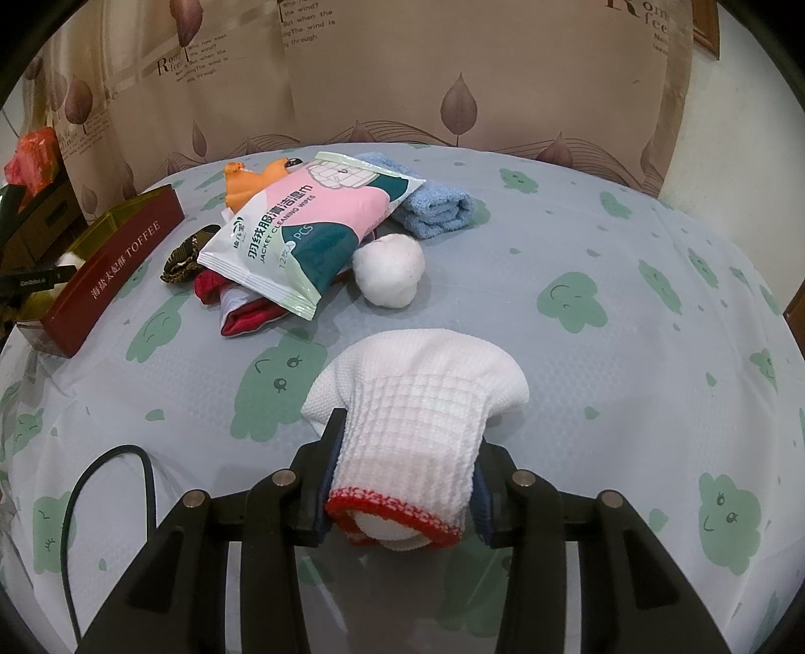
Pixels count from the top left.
To crop away whatever lies beyond the white knit glove, on the side opposite the orange toy, which edge of the image would you trim, right or left? Answer: right
If the white ball and the orange toy were packed in a box in reverse order from how the photo shows them, which side would the white ball be on, left or right? Answer: left
Which statement about distance from the camera is false: the white knit glove is nearer or the wipes packet at (312,222) is nearer? Answer: the wipes packet is nearer
Would a camera move just long enough to touch the wipes packet at (312,222) be too short to touch the white knit glove? Answer: no
